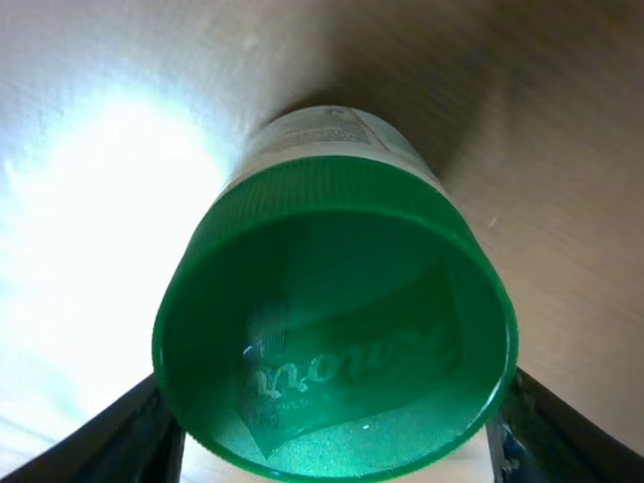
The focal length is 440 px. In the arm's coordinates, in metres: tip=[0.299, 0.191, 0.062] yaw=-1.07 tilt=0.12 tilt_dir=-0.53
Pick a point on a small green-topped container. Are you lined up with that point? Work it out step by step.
Small green-topped container: pixel (337, 330)
Spot straight below the gripper: (327, 399)
Error right in the picture ≈ 0.001 m
Error up in the picture ≈ 0.022 m
Picture right, in the arm's axes = (cos(yaw), sin(yaw)) = (cos(-1.07), sin(-1.07)) = (0.480, -0.877)
Picture up, in the arm's axes = (-sin(yaw), cos(yaw)) = (0.877, 0.480)
Move = error right × picture right + error up × picture up = 0.001 × (0.480, -0.877) + 0.022 × (0.877, 0.480) = (0.020, 0.010) m
Target = tip + move = (0.299, 0.191) + (0.020, 0.010) = (0.319, 0.201) m
Distance to move = √(0.020² + 0.010²) = 0.022 m
Lined up (within 0.02 m)? 0.022 ≥ 0.02, so no
